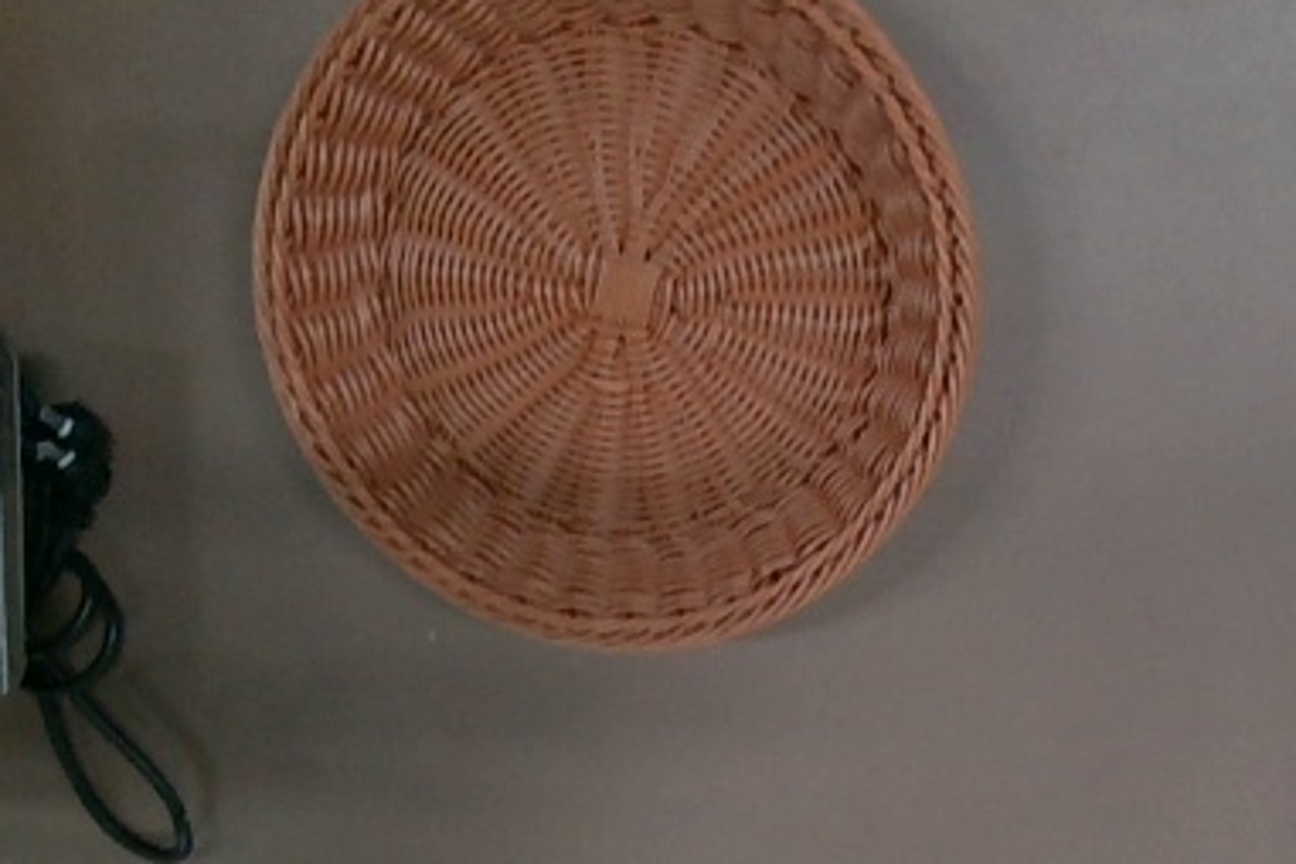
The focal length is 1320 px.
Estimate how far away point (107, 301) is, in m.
0.592
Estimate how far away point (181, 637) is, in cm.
63.7
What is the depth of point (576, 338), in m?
0.576
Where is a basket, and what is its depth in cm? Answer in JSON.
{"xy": [617, 243], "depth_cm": 55.8}
